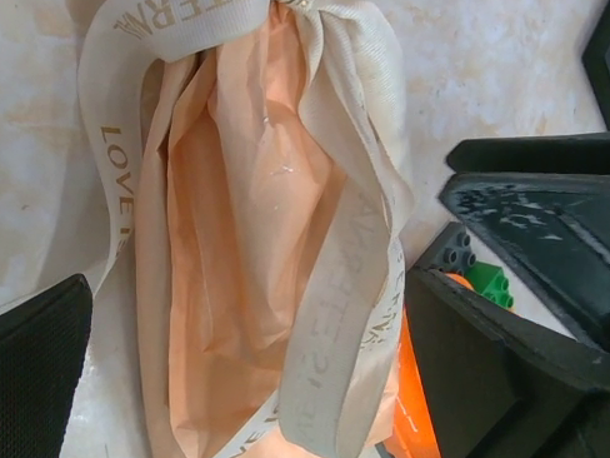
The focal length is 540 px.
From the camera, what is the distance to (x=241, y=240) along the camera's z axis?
173 millimetres

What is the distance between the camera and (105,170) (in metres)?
0.196

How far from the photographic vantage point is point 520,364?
9.1 cm

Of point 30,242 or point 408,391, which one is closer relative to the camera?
point 30,242

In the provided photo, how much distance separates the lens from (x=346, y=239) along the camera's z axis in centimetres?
17.9

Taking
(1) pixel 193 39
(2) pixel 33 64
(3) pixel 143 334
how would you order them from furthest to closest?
(3) pixel 143 334 → (2) pixel 33 64 → (1) pixel 193 39

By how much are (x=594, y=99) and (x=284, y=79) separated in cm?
41.6

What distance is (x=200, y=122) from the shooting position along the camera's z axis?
174 millimetres

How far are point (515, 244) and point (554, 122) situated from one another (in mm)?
298

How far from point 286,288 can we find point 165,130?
6.6cm

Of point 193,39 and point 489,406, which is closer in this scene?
point 489,406

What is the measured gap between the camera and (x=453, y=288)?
13.1 centimetres

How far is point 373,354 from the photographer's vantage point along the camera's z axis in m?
0.193

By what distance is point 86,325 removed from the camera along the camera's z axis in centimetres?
14.0

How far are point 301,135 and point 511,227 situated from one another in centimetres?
7.6

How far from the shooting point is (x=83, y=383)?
0.206 meters

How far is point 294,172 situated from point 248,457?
0.116 meters

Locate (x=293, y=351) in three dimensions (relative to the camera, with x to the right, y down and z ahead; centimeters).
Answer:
(-0.5, 4.1, 18.6)

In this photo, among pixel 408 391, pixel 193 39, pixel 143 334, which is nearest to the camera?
pixel 193 39

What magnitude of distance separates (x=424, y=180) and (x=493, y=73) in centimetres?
9.8

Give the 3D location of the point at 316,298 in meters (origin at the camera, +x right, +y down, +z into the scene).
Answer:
(0.003, 0.023, 0.183)

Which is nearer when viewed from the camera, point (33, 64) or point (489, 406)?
point (489, 406)

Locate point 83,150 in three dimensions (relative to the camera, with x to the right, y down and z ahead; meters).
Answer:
(-0.082, -0.029, 0.191)
